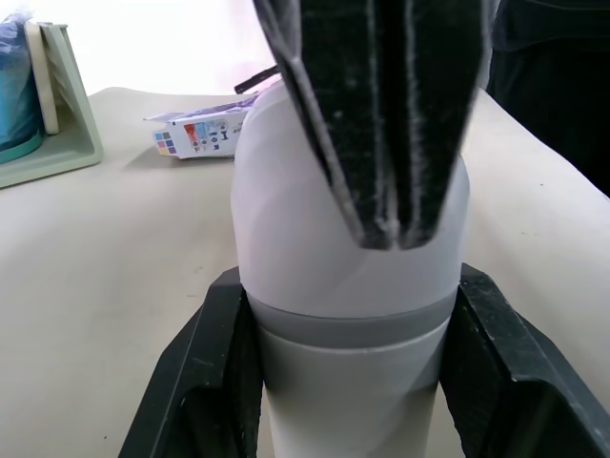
If you measured straight from the soap case at 343,354 to point 258,241 with a ruler, what would you get? No need to be exact.

Measured point to point, the soap case at 343,354 and point 258,241 are 23 millimetres apart.

If you measured straight from point 159,388 to point 465,204 with a ruler, what would you get? No need to be exact.

Measured point to point, point 159,388 and point 465,204 are 57 millimetres apart.

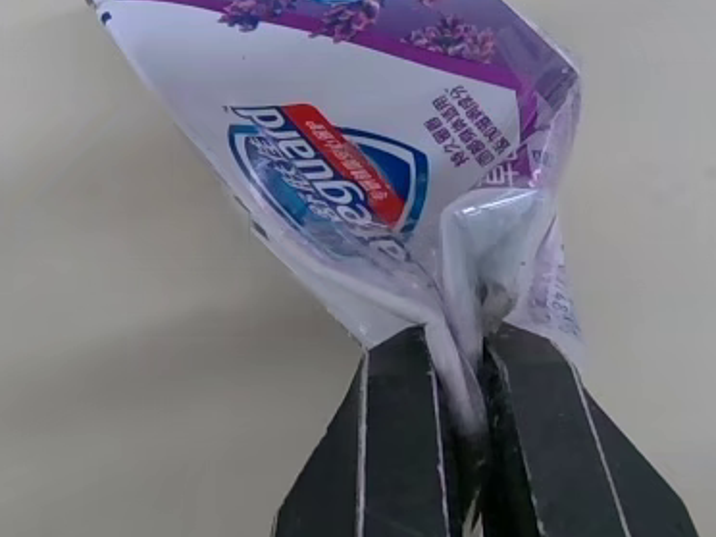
If you measured straight from the pack at 335,133 to point 312,39 with a ruler, what would you get? No need to be exact.

Measured point to point, the pack at 335,133 and point 312,39 are 22 millimetres apart.

If you measured straight from point 235,154 to point 183,16 with a ruler, what would you get? No need to be exact.

Measured point to point, point 235,154 and point 183,16 are 34 millimetres apart.

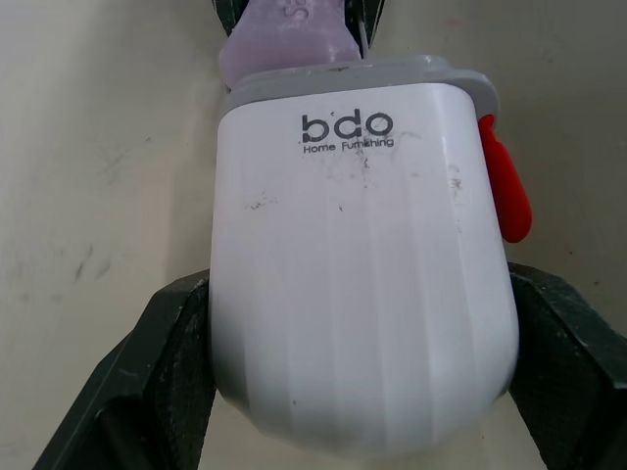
If you measured straight from the red latch at 505,187 to point 404,105 with a ruler, what would you get? No need to be exact.

Measured point to point, the red latch at 505,187 and point 404,105 are 32 millimetres apart.

If you measured straight from point 345,238 to point 302,314 with a ruler, what would you get? No need to be exact.

Measured point to point, point 345,238 and point 302,314 are 16 millimetres apart.

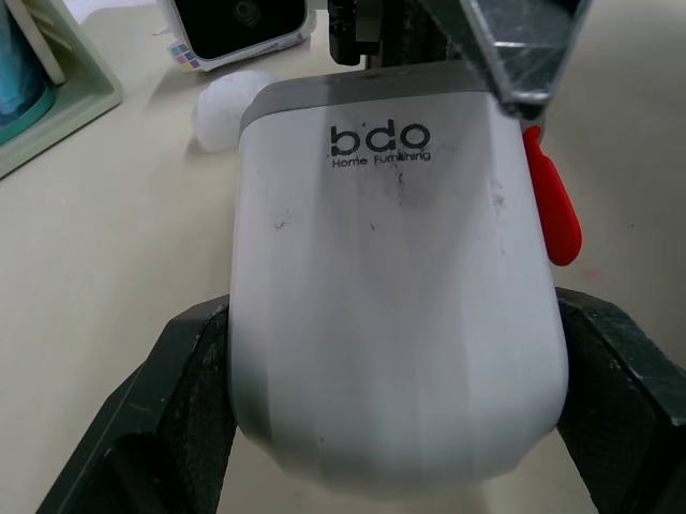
If you measured straight from point 341,174 to the case at 397,300 with a ruler, what would you get? No need to be exact.

Measured point to point, point 341,174 and the case at 397,300 are 27 millimetres apart.

If you measured straight from point 266,421 to point 606,306 with a ruler, what would you get? No need to be exact.

Measured point to point, point 266,421 and point 606,306 are 61 millimetres apart.

